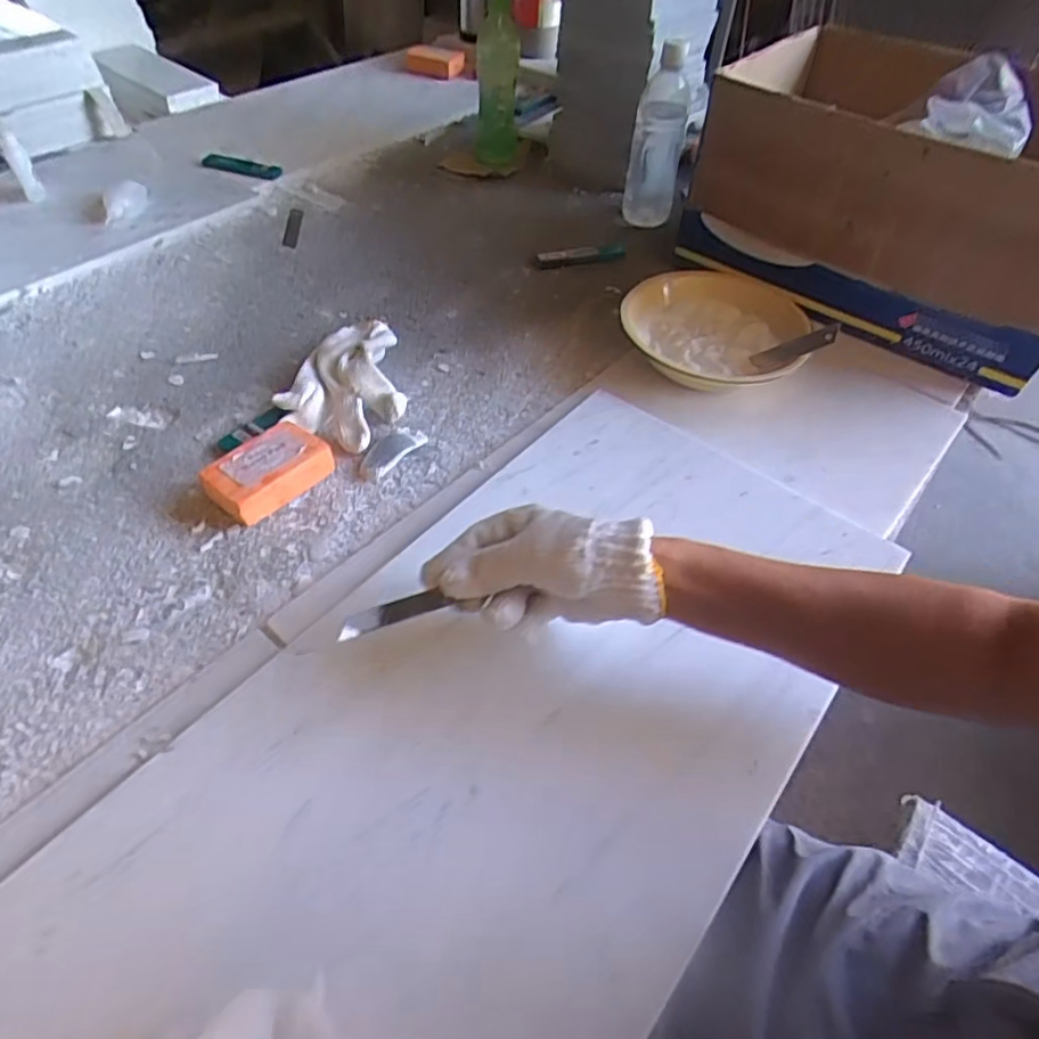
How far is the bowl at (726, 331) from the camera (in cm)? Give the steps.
Edges: (621, 328), (812, 328)
Actual size ≈ 19.8 cm
Size in pixels = 812 − 621 = 191 px
Focal length ≈ 670 px
Depth = focal length × actual size / size in pixels = 670 × 19.8 / 191 = 69.5 cm
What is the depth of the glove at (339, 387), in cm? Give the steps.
Edges: (287, 420), (385, 322)
Actual size ≈ 13.4 cm
Size in pixels = √((385 − 287)² + (420 − 322)²) = 139 px
Depth = focal length × actual size / size in pixels = 670 × 13.4 / 139 = 64.6 cm
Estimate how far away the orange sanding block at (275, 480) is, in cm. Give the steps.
Edges: (216, 505), (321, 438)
Actual size ≈ 10.5 cm
Size in pixels = √((321 − 216)² + (505 − 438)²) = 125 px
Depth = focal length × actual size / size in pixels = 670 × 10.5 / 125 = 56.3 cm
